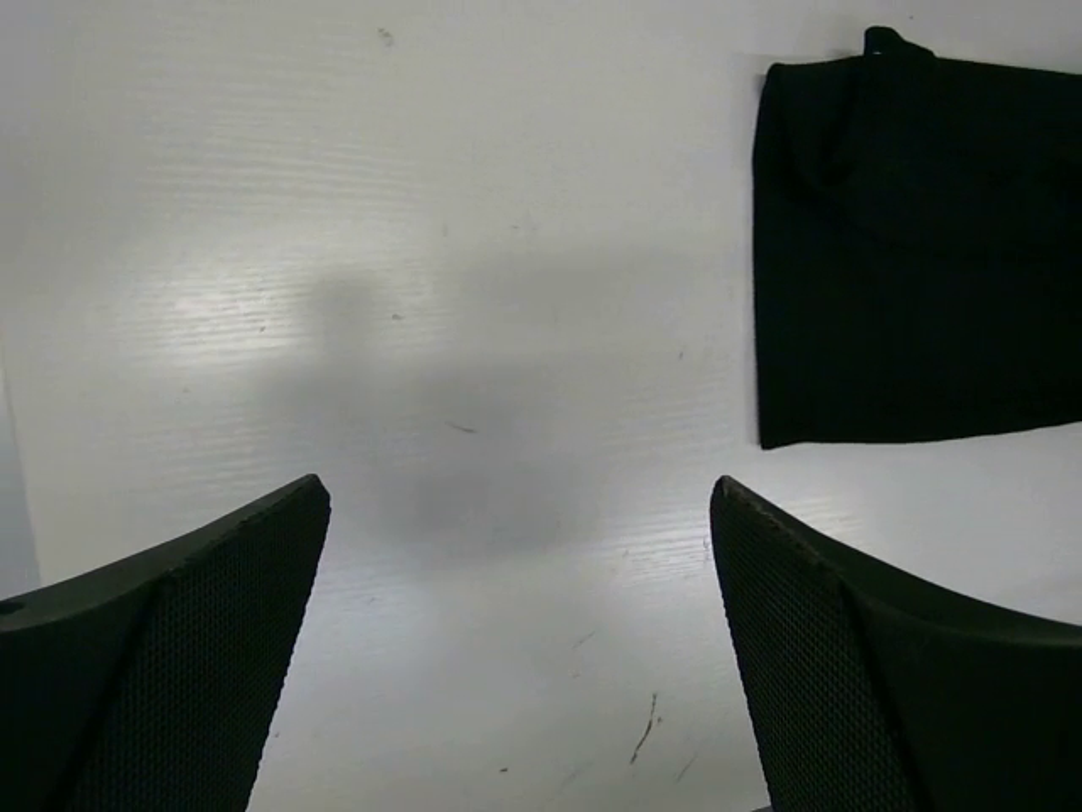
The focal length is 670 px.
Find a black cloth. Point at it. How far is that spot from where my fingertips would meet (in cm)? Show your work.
Where the fingertips would meet: at (513, 486), depth ≈ 14.9 cm
Black cloth: at (918, 176), depth ≈ 35.2 cm
Forward = object depth − fingertip depth = 35.2 − 14.9 = 20.3 cm
Right of the fingertips ≈ 20.8 cm
Down from the fingertips ≈ -14.3 cm
Total distance = √(forward² + right² + down²) = √(20.3² + 20.8² + (-14.3)²) = 32.4 cm
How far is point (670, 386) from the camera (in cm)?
33.3
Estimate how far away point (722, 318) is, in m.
0.336
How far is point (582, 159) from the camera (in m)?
0.305
